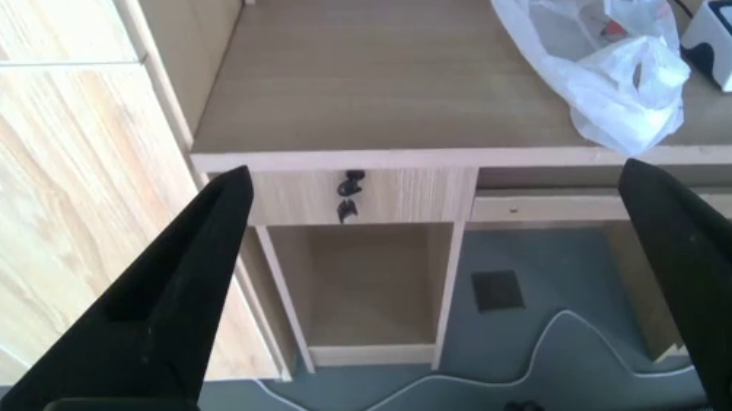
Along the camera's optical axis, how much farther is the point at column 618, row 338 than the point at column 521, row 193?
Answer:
Roughly 45.1 cm
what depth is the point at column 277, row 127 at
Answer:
Roughly 50.4 cm
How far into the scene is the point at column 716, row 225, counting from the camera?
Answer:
Roughly 9.6 cm
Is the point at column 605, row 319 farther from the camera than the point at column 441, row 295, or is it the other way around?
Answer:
The point at column 605, row 319
